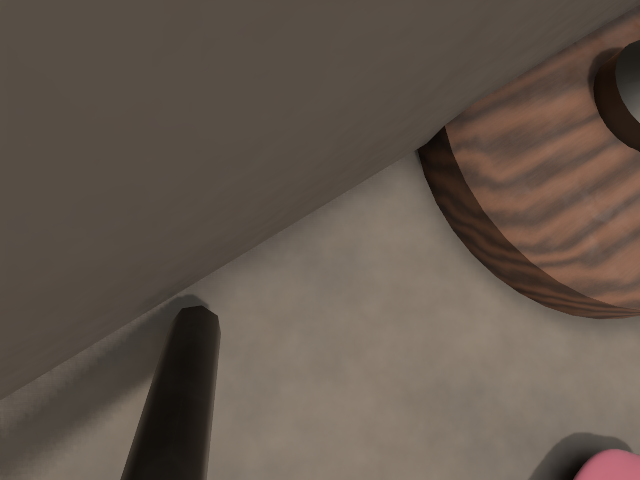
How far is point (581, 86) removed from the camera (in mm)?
799

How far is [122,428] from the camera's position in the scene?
0.65 meters

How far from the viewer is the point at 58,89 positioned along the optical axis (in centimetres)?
17.7

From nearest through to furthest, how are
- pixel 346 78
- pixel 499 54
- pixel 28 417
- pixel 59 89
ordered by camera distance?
pixel 59 89 < pixel 346 78 < pixel 499 54 < pixel 28 417

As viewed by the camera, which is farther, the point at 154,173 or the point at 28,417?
the point at 28,417

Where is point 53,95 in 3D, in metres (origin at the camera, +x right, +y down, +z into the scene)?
(-0.086, -0.047, 0.178)

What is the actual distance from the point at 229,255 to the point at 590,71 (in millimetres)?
591

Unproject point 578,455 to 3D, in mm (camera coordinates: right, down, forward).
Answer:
(370, 308, 790)

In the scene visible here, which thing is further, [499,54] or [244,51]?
[499,54]

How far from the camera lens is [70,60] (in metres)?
0.17

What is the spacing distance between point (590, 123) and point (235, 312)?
56.3 centimetres

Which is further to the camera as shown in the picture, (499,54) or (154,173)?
(499,54)

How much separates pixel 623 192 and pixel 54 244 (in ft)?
2.44

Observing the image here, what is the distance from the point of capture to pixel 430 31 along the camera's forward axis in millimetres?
357

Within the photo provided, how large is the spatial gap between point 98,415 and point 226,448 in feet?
0.51

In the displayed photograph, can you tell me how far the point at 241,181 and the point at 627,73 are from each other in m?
0.62

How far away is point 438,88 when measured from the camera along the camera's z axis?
1.738 feet

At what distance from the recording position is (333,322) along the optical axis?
751 mm

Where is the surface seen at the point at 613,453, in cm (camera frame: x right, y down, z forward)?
(39.6, 28.8, 74.4)

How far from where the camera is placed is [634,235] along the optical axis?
2.503ft

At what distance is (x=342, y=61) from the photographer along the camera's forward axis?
1.014ft

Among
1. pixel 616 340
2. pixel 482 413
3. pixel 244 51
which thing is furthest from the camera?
pixel 616 340

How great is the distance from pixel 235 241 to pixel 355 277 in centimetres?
23.1
